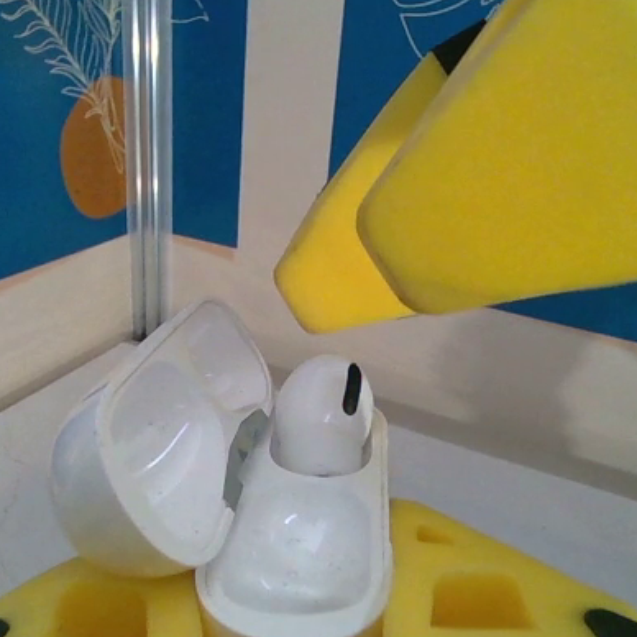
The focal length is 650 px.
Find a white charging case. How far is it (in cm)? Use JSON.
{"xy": [296, 552], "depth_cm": 6.8}
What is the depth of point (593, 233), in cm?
5.8
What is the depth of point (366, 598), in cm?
6.3
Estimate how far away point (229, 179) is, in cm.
77.1
